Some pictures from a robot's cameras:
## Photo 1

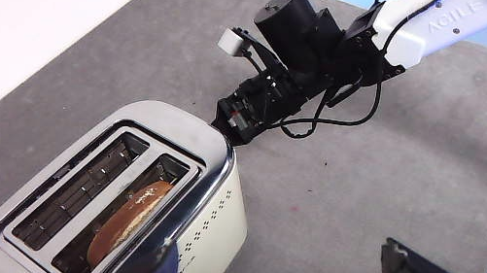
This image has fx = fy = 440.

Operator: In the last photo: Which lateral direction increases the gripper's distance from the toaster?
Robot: Right.
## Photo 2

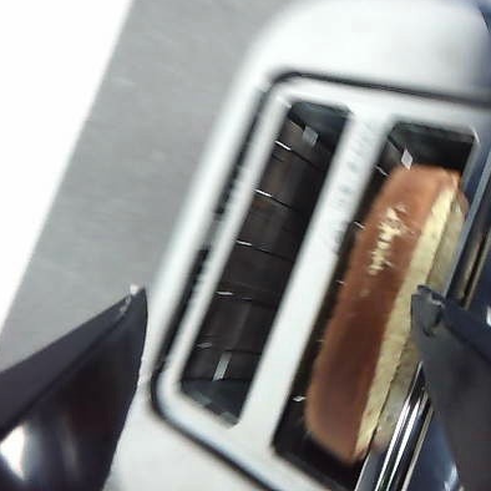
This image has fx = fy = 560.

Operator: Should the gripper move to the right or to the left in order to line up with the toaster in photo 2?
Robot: Right.
